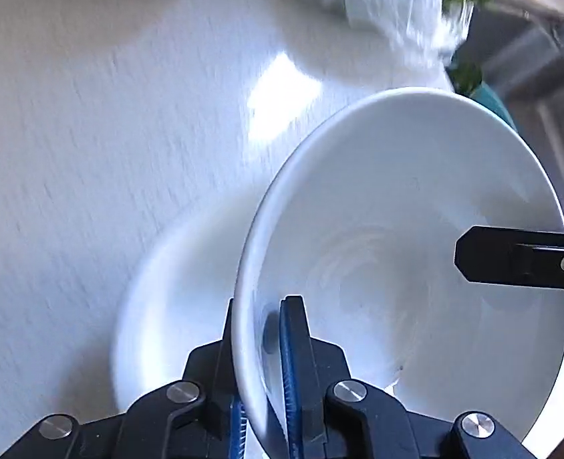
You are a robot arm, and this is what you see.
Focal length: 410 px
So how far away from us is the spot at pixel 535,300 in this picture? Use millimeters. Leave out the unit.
149
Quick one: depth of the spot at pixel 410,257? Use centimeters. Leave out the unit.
15.9
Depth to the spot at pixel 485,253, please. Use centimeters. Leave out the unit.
14.8
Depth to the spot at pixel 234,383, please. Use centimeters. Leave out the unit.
8.7
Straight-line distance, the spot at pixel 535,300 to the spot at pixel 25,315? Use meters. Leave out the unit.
0.247
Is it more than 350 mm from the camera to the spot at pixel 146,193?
No
